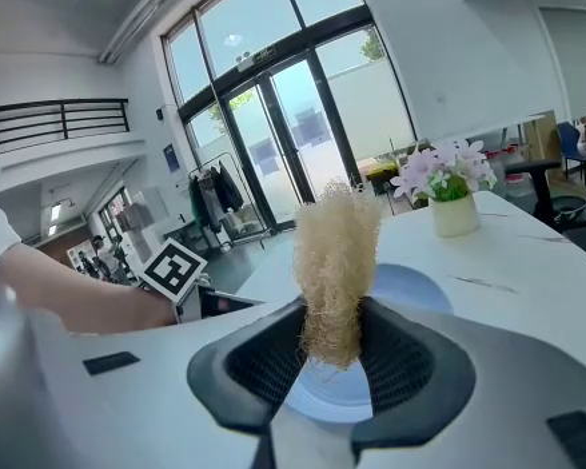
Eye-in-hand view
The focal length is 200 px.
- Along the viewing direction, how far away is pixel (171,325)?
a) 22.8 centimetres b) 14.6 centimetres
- a
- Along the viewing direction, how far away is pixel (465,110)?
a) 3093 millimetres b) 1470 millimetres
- b
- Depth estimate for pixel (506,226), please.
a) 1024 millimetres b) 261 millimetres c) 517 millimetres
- b
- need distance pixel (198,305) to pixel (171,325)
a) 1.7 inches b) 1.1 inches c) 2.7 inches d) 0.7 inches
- a
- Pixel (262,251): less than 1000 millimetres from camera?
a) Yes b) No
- b
